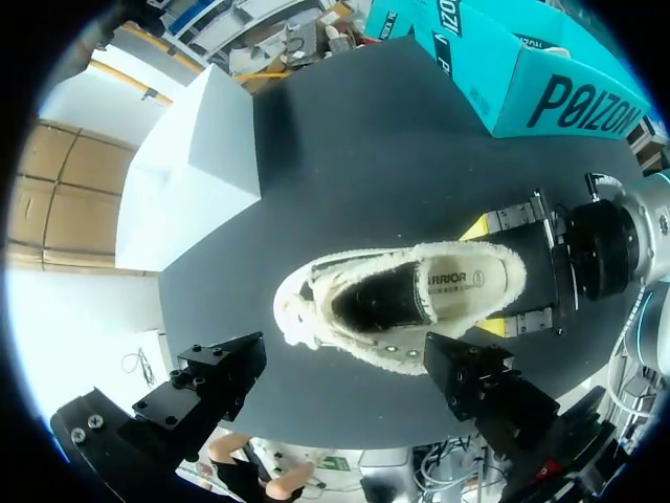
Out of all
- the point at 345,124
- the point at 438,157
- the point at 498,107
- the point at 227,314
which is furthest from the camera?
the point at 227,314

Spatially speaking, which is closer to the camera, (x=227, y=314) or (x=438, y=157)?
(x=438, y=157)

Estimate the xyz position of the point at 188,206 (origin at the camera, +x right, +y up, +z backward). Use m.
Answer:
(-0.215, 0.073, -0.251)

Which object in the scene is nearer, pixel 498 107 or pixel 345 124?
pixel 498 107

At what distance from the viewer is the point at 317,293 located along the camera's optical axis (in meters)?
0.179

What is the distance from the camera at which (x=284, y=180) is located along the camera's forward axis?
0.307 m

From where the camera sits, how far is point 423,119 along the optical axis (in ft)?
0.793

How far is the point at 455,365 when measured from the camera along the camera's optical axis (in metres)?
0.068

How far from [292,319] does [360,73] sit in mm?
395

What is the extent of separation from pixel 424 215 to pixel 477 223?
2.61 inches

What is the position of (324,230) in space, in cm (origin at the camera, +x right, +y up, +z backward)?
(-2.2, 3.6, -27.6)

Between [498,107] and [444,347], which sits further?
[498,107]

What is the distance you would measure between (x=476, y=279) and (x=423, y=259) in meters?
0.080

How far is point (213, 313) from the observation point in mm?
337

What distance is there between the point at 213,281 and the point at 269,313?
139 millimetres

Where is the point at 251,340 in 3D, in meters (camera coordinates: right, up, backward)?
(-0.040, -0.036, -0.089)

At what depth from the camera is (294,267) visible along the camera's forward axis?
28.5 cm

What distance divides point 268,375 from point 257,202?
0.266 metres

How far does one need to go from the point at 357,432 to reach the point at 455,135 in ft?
1.357

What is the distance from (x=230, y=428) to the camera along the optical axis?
313mm

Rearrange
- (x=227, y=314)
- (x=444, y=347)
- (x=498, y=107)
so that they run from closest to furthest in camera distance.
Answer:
(x=444, y=347) → (x=498, y=107) → (x=227, y=314)

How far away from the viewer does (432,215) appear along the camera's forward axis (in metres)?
0.232

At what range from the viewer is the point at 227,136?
26.9 centimetres
